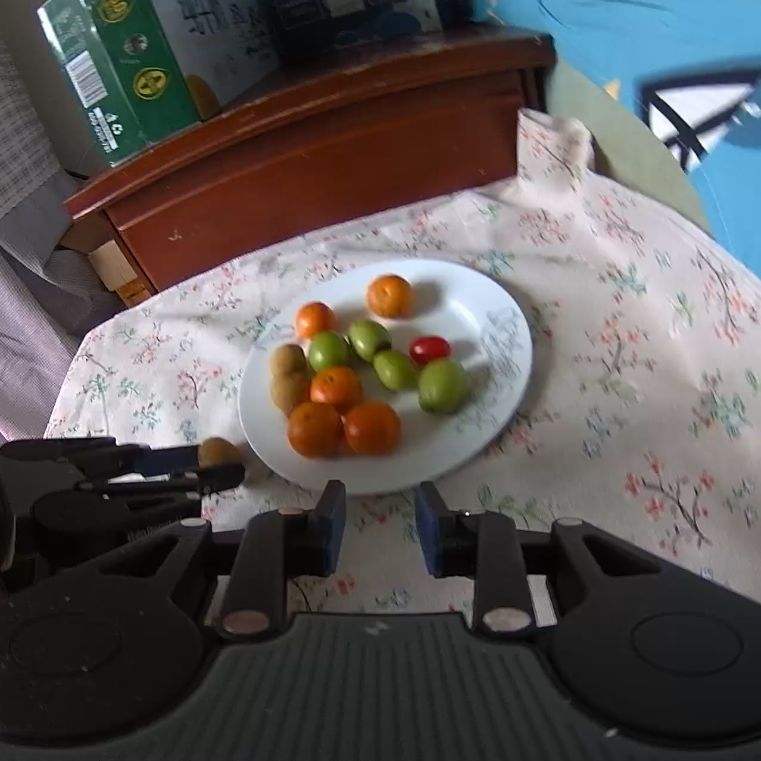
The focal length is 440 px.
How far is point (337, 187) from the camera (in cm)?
39.2
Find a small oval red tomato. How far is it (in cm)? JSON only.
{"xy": [426, 348], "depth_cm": 28.0}
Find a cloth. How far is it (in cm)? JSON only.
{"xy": [687, 415], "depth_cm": 21.3}
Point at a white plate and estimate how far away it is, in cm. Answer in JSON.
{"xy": [459, 305], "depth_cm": 31.6}
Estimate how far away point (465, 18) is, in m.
0.41
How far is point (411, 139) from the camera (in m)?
0.36
